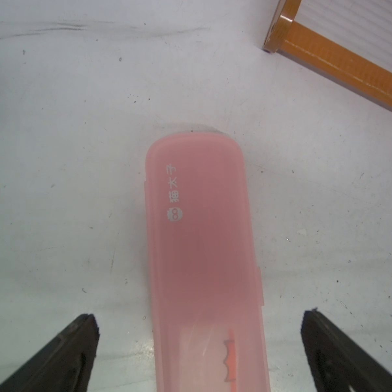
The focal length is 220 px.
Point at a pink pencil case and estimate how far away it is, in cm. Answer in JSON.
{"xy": [201, 254], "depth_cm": 15.8}
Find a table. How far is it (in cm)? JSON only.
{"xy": [5, 170], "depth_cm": 15.5}
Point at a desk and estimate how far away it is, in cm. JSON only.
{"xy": [39, 203], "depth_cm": 15.5}
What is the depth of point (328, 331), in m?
0.077
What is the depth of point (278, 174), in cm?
18.2
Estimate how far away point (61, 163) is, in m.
0.160
